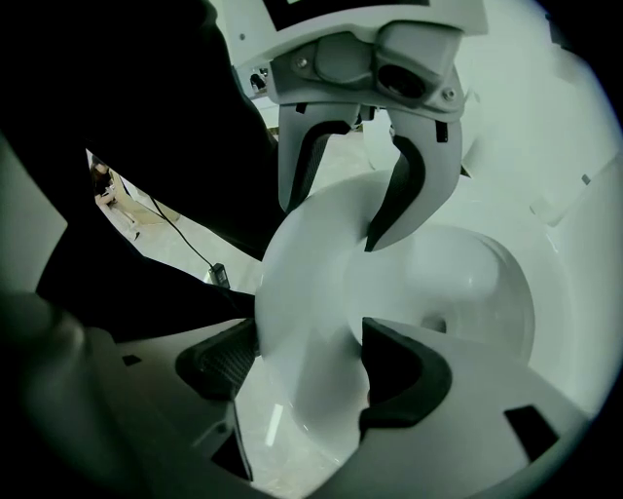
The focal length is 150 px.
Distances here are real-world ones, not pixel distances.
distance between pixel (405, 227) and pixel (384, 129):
79 cm
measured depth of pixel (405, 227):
10 cm
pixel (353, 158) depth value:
94 cm
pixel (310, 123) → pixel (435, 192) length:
9 cm
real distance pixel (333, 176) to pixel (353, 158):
28 cm
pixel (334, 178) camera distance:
84 cm
